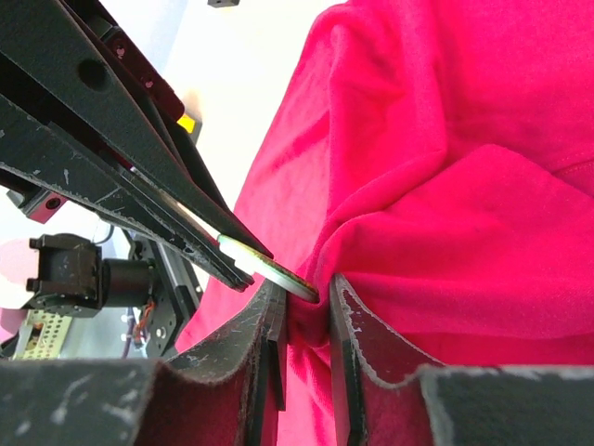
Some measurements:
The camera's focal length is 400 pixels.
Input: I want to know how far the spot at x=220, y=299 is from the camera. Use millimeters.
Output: 419
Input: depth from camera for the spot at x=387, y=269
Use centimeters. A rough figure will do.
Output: 17
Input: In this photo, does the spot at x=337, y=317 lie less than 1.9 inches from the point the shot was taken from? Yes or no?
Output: no
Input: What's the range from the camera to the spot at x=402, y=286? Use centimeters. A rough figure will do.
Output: 16
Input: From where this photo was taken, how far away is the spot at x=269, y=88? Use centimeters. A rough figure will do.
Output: 40
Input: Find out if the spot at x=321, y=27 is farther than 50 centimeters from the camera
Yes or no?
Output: no
